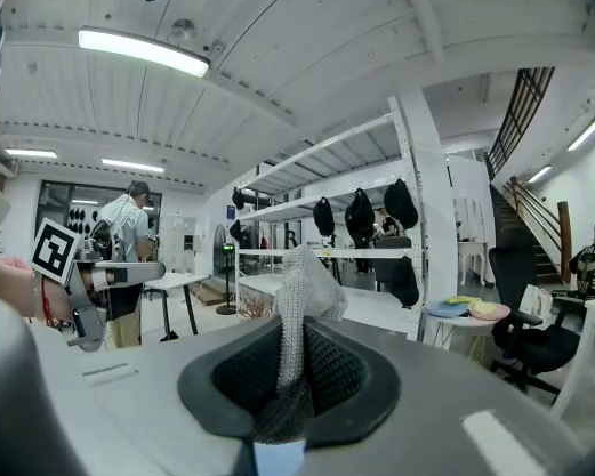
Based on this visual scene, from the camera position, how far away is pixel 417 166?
114.0 cm

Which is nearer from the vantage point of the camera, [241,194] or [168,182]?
[241,194]

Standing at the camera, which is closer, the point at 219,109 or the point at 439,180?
the point at 439,180

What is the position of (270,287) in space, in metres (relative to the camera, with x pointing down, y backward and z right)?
(0.516, -1.759, -0.285)

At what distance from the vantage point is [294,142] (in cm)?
231.8

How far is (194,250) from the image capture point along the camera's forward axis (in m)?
4.174

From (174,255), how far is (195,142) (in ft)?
8.966

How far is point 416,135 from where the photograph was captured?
1.112 meters

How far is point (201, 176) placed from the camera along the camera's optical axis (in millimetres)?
3831

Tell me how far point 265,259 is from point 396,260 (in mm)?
5119

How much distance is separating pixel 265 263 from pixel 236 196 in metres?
4.282

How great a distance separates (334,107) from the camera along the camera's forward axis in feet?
5.721

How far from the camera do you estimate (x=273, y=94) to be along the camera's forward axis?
1.688 m

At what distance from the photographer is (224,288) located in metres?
3.429

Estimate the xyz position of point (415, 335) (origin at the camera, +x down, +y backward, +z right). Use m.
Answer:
(0.533, -0.770, 0.637)

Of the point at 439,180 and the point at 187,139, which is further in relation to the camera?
the point at 187,139

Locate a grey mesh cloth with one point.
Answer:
(302, 282)

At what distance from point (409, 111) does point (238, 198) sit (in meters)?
2.057
